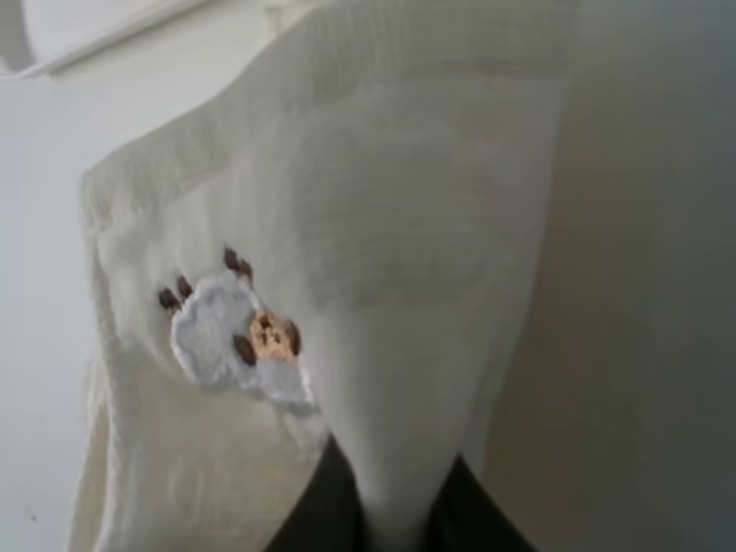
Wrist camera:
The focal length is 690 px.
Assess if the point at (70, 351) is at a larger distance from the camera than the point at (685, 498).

yes

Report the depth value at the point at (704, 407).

roughly 12.9 centimetres

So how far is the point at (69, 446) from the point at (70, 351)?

roughly 5.6 centimetres

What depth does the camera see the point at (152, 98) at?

roughly 27.3 centimetres

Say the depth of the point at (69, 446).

roughly 38.2 centimetres

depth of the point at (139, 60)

roughly 27.7 centimetres

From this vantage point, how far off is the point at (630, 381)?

roughly 13.9 centimetres

